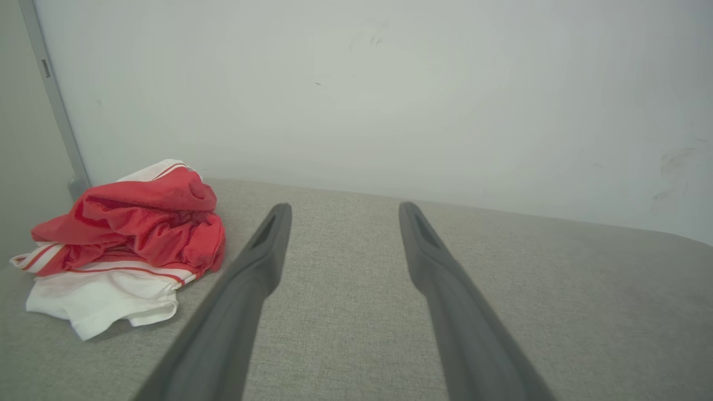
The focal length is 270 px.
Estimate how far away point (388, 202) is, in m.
0.47
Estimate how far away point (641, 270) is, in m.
0.36
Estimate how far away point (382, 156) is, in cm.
63.1
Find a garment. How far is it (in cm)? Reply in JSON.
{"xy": [137, 262], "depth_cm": 27.2}
